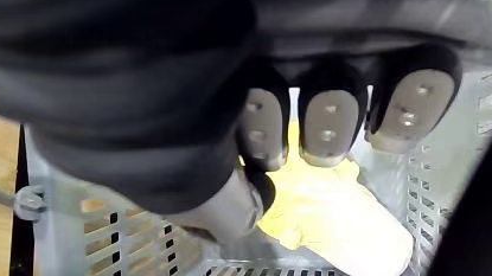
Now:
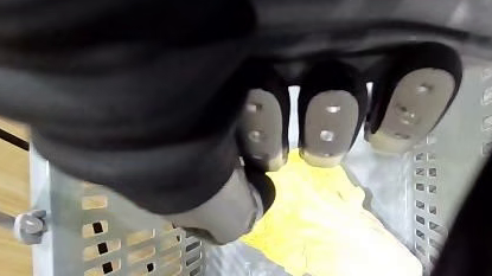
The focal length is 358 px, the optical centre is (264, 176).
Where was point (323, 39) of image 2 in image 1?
on the gripper
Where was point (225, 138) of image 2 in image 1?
on the gripper
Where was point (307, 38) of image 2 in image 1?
on the gripper
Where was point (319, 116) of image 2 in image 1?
on the gripper
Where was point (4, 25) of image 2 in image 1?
on the gripper
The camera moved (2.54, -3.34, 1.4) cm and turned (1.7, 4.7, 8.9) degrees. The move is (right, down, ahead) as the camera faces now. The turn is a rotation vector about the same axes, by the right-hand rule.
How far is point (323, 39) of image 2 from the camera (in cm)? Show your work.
Match in image 1: it moves with the camera, so can't triangulate
Estimated depth ~ 7.3 cm
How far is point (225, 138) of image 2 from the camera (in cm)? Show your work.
Match in image 1: it moves with the camera, so can't triangulate
Estimated depth ~ 7.3 cm
